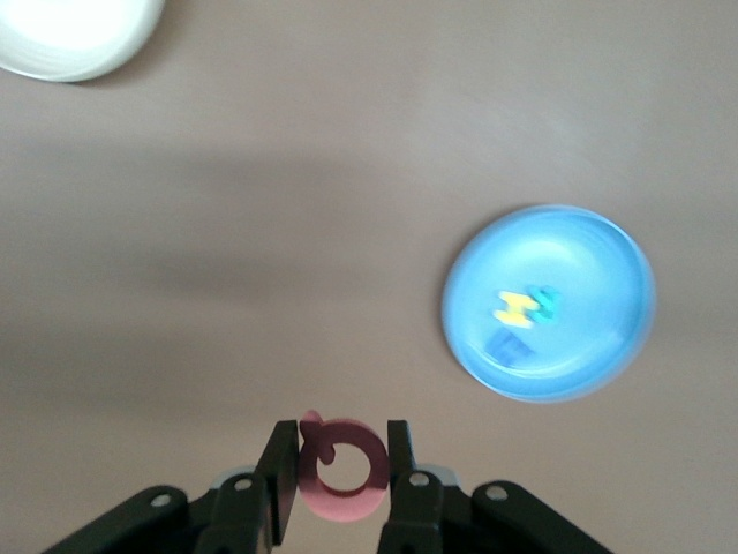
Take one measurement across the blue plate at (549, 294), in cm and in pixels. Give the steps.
True size ≈ 19.9 cm
Edge pixels: (475, 377), (622, 229)
Size in pixels = √((622 - 475)² + (377 - 229)²) = 209 px
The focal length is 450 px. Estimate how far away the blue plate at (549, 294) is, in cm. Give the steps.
Distance from the camera = focal length × true size / size in pixels = 450 × 19.9 / 209 = 42.8 cm
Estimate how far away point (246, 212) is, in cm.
43.2
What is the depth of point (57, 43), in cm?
38.7
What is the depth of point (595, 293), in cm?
44.7
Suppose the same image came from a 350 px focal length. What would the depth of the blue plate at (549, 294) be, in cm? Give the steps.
Distance from the camera = focal length × true size / size in pixels = 350 × 19.9 / 209 = 33.3 cm
